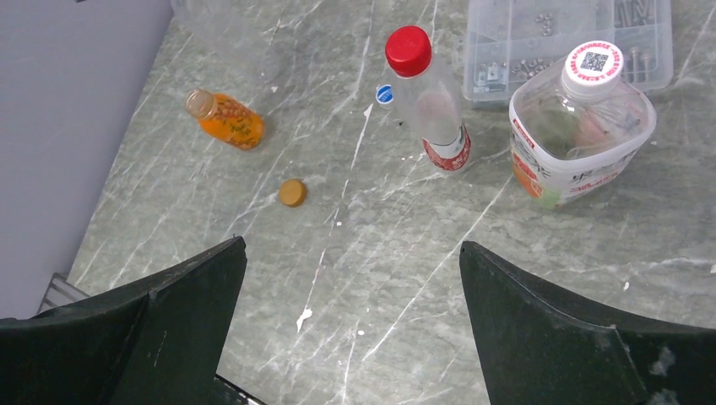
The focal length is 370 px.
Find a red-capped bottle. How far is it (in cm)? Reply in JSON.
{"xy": [425, 89], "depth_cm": 28.4}
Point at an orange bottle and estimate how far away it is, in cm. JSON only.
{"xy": [230, 121], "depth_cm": 52.0}
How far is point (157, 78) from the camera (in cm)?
71.7
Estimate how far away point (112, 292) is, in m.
0.089
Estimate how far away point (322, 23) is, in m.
0.589
